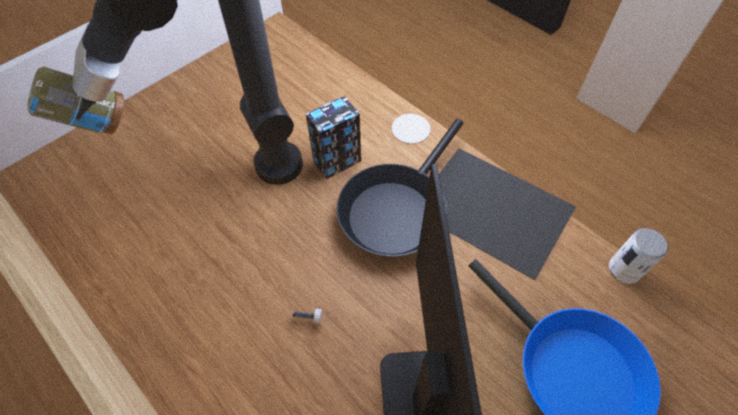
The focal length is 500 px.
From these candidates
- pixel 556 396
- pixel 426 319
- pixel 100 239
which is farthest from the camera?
pixel 100 239

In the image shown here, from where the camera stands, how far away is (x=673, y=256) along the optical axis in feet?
6.875

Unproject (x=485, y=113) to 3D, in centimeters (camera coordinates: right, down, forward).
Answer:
(59.4, -48.1, 254.3)

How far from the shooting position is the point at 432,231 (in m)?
0.721

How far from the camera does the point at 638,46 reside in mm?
2178

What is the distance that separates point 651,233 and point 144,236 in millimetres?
1052

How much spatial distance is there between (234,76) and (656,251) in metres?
1.107

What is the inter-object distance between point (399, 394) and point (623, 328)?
441 mm

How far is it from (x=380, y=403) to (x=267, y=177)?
55.5cm

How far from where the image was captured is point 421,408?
77.5cm

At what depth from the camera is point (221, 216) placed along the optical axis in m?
1.134

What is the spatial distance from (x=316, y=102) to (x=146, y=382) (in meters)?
0.773

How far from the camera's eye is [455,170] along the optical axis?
47.11 inches

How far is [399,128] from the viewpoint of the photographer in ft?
4.164

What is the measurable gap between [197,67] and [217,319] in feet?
2.477

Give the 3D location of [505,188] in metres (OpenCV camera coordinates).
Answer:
(0.319, -0.045, 1.168)

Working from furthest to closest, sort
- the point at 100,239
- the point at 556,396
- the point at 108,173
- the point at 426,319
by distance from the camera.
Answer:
the point at 108,173, the point at 100,239, the point at 556,396, the point at 426,319

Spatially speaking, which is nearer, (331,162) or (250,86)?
(250,86)

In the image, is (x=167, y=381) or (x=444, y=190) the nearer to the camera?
(x=167, y=381)

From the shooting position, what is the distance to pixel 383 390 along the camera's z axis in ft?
3.006

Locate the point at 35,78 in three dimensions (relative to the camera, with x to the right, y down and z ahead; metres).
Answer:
(-0.530, -0.205, 0.794)

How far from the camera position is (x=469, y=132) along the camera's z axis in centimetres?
247.6
